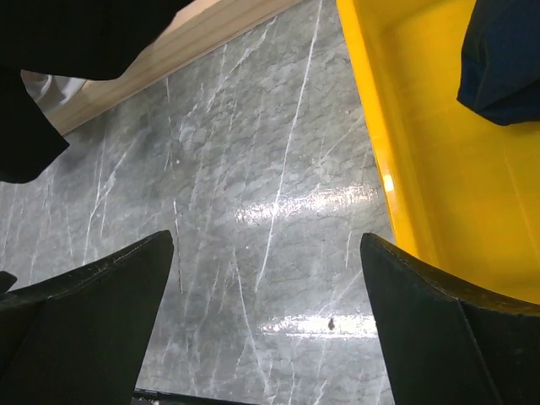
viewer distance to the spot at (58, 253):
49 centimeters.
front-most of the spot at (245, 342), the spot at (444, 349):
The spot at (444, 349).
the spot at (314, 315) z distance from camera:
29 centimeters.
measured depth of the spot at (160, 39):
34 centimeters.
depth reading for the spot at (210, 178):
36 centimeters.
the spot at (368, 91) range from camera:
22 centimeters.
